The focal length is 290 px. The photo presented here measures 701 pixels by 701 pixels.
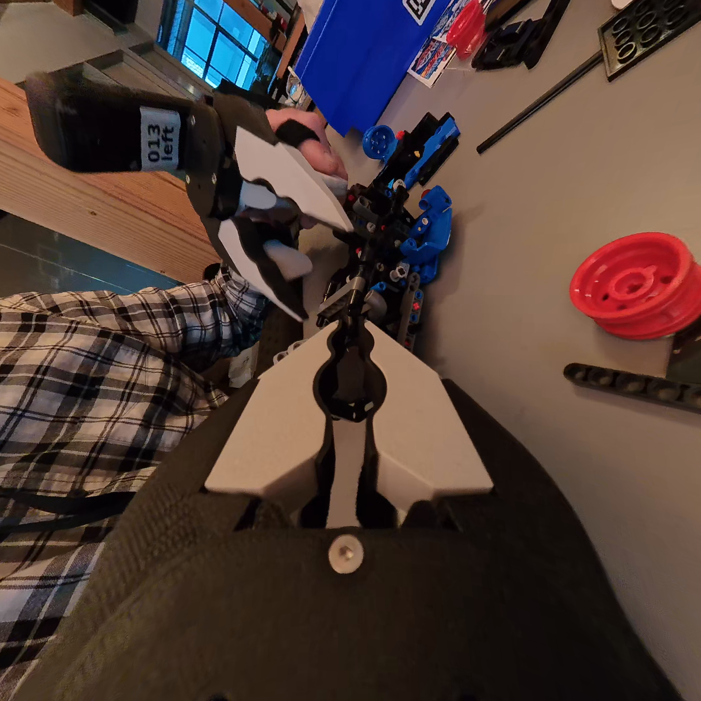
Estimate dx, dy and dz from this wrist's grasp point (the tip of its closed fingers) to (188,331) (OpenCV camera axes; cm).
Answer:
(-23.5, -1.2, 27.5)

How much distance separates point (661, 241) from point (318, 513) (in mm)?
228

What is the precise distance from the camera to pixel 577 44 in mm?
170

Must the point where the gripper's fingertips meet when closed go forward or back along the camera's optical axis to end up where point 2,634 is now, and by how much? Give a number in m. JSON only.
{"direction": "forward", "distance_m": 0.038}

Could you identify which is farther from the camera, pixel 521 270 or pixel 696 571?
pixel 521 270

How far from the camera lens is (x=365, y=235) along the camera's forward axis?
177mm

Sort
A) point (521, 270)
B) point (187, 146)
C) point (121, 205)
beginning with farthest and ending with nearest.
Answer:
point (121, 205), point (187, 146), point (521, 270)

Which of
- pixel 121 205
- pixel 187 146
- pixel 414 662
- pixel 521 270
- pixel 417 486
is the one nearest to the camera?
pixel 414 662

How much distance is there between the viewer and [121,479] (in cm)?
27.2

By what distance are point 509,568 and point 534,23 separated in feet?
1.006

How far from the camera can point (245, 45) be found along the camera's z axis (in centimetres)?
470.2

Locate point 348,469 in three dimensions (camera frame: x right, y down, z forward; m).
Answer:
(-0.001, 0.086, 0.212)

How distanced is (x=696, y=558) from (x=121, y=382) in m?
0.419

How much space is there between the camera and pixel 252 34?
14.994ft

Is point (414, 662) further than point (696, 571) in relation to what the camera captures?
No

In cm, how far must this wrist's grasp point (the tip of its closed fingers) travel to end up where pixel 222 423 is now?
8.9

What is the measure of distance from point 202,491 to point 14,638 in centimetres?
27.8

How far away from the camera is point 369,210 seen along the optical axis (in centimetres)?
17.4

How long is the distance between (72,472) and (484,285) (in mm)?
364

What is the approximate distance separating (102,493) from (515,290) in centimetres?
35.2

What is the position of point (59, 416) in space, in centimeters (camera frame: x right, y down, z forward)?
(-27.2, 6.2, 27.5)

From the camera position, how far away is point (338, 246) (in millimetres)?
362

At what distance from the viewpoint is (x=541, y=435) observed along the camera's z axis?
0.398ft

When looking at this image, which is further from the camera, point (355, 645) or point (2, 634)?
point (2, 634)

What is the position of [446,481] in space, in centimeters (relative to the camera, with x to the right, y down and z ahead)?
(2.1, 2.9, 6.5)

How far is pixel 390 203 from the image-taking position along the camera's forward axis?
177mm

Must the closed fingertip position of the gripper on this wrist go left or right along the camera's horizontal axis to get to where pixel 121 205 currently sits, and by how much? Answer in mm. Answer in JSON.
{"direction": "left", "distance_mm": 481}
